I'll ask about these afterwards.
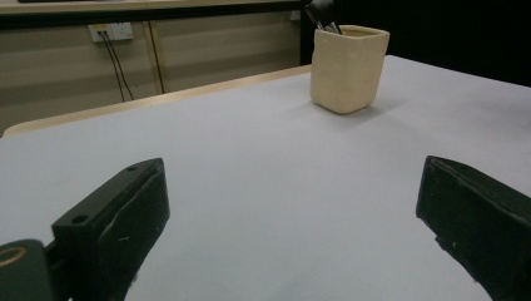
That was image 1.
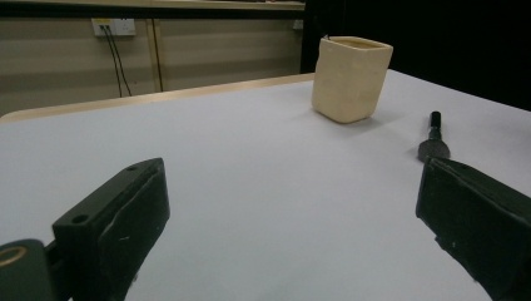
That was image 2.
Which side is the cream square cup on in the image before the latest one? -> right
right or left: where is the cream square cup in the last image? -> right
